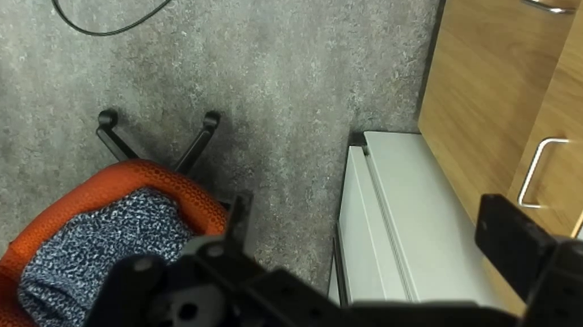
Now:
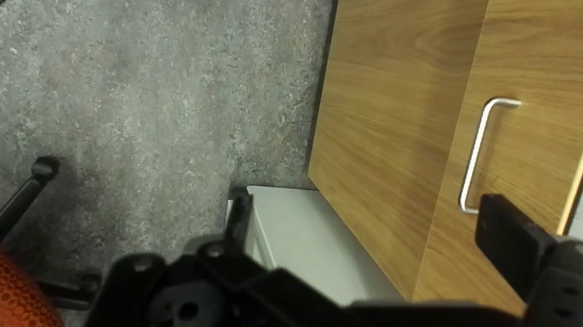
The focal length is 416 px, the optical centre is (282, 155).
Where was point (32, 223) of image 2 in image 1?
[204, 158]
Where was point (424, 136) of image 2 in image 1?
[509, 132]
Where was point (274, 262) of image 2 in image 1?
[388, 204]
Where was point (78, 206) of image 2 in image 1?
[234, 146]
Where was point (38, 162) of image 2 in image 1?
[207, 117]
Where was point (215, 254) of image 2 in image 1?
on the gripper
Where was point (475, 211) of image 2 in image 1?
[529, 205]
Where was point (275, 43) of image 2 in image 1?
[390, 9]
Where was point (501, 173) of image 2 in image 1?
[550, 183]
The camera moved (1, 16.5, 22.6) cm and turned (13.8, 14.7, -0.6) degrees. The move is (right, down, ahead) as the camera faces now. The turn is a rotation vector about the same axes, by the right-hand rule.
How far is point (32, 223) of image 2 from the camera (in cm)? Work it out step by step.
Match in image 1: (204, 158)
Lens distortion: small
With the camera's turn undone = (204, 158) rotated by (-13.8, -14.7, 0.6) degrees = (79, 264)
Parallax in x = 79 - 32 = 47 px
Pixels from centre = 79 - 282 = -203 px
Depth = (focal length * move right - pixels from centre * move ahead) / parallax = (416 * 1 - (-203) * 22.6) / 47 = (416 - (-4587.8)) / 47 = 5003.8 / 47 = 106.5 cm
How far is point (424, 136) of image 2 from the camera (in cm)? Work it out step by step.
Match in image 1: (509, 132)
Lens distortion: small
With the camera's turn undone = (509, 132) rotated by (-13.8, -14.7, 0.6) degrees = (387, 233)
Parallax in y = 233 - 136 = 97 px
Pixels from centre = 233 - 155 = 78 px
Depth = (focal length * move down - pixels from centre * move ahead) / parallax = (416 * 16.5 - 78 * 22.6) / 97 = (6864 - 1762.8) / 97 = 5101.2 / 97 = 52.6 cm
